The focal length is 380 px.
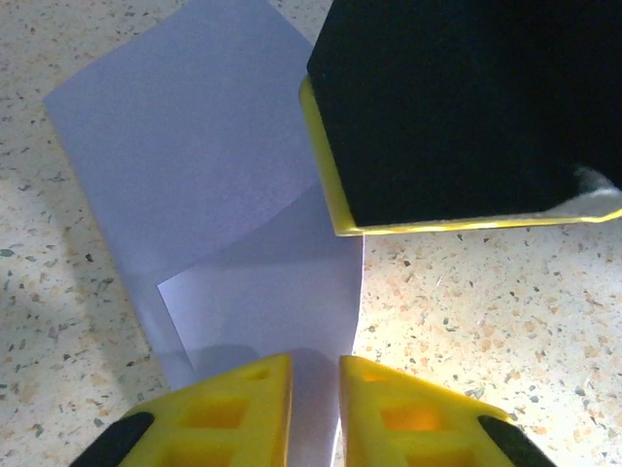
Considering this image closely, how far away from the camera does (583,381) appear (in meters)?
0.113

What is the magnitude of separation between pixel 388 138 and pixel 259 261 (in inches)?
3.12

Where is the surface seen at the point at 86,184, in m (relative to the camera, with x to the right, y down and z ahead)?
(-0.085, -0.018, 0.142)

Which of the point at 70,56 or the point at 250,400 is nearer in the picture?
the point at 250,400

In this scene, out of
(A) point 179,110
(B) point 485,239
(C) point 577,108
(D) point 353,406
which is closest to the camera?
(C) point 577,108

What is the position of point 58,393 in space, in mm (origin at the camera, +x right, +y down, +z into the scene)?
(-76, 48, 113)

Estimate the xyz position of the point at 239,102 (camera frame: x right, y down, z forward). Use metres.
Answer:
(-0.030, -0.054, 0.156)

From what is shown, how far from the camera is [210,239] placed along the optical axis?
13.1 cm

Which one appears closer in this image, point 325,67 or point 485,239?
point 325,67

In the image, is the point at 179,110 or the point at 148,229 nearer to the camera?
the point at 148,229

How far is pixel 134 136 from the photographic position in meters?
0.150

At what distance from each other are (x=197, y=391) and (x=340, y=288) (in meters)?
0.062

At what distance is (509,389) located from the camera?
11.3cm

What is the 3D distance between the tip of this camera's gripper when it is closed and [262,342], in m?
0.029

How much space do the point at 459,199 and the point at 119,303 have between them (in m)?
0.115

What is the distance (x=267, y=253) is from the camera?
12.9 centimetres

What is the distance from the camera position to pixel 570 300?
0.123m

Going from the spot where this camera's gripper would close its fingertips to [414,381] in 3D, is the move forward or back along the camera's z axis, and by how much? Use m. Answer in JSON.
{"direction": "back", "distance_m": 0.019}

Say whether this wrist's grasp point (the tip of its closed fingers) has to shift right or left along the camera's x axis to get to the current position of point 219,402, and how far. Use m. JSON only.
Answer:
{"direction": "left", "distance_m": 0.019}

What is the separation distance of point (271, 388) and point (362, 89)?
0.184 ft

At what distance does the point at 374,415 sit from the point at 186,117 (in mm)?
133

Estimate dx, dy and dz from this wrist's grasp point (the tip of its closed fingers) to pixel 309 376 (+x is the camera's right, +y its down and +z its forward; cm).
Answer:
(-0.2, 0.8, 1.9)

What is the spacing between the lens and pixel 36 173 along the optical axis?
14.4cm

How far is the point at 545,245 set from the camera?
0.430 ft

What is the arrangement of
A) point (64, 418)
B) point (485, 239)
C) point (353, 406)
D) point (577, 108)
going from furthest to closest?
point (485, 239) > point (64, 418) > point (353, 406) > point (577, 108)

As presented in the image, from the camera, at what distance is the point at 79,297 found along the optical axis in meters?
0.125
